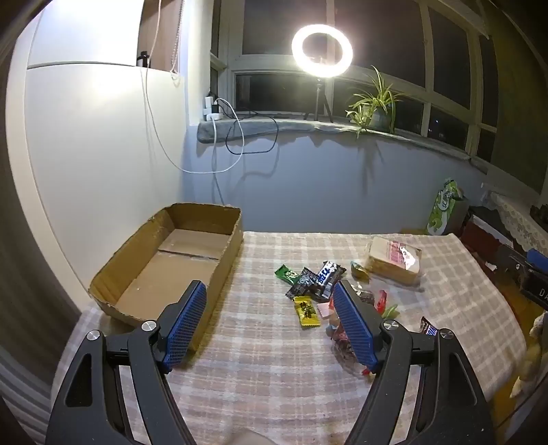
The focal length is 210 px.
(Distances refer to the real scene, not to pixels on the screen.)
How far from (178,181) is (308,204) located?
1.675 feet

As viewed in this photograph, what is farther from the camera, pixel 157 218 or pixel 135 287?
pixel 157 218

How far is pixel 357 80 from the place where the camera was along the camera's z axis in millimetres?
1154

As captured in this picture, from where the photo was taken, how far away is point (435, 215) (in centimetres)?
80.3

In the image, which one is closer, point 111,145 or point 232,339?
point 232,339

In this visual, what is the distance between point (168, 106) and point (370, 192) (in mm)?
831

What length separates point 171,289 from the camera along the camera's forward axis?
29.2 cm

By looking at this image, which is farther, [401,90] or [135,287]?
[401,90]

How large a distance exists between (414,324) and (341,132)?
679 millimetres

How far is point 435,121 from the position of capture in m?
1.23

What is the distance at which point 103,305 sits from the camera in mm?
193

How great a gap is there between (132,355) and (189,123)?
80.8 cm

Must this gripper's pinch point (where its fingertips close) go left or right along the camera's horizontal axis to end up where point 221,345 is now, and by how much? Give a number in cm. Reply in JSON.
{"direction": "left", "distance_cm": 5.9}

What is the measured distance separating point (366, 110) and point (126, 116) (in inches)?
29.79

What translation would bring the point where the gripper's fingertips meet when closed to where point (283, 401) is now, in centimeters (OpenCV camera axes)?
(1.4, 14.9, 3.5)

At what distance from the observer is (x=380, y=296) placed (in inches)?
10.76

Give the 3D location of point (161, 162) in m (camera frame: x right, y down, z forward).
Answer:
(-0.321, -0.190, 0.539)

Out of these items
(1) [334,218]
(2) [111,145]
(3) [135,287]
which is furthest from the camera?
(1) [334,218]

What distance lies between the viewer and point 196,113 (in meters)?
0.73

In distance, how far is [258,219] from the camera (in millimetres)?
895

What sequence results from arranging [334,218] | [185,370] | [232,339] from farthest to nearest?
1. [334,218]
2. [232,339]
3. [185,370]

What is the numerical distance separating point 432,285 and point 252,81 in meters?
1.52

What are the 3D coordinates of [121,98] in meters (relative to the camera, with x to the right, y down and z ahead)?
(-0.318, -0.274, 0.300)

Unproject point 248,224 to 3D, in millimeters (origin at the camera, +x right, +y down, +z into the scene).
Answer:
(-94, -13, 907)

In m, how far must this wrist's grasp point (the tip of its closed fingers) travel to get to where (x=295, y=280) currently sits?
0.20

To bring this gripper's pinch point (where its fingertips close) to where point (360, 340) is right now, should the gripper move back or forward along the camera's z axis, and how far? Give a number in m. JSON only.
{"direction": "back", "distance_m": 0.057}

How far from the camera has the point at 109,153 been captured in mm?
311
